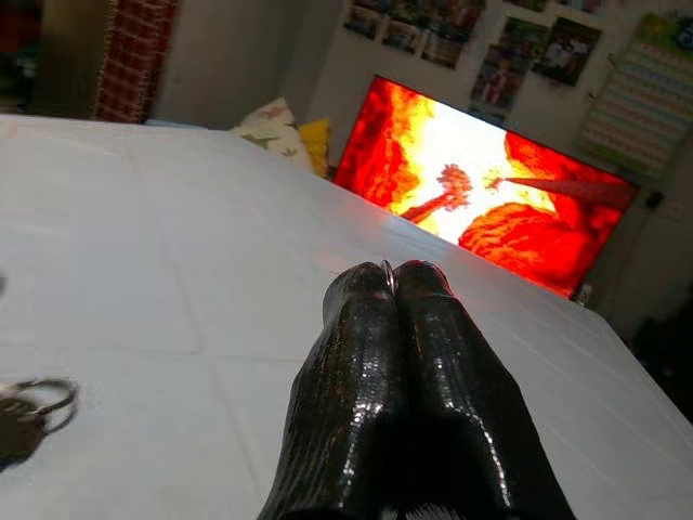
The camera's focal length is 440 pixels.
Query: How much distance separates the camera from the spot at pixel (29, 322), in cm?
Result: 20.8
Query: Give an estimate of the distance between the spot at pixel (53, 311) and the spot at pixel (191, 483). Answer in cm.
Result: 12.0
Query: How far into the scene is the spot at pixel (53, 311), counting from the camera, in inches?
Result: 8.7
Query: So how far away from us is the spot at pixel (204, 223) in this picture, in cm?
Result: 40.2
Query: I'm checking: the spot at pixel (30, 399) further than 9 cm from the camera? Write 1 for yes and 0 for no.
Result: 1
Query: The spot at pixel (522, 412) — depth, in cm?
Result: 6.2
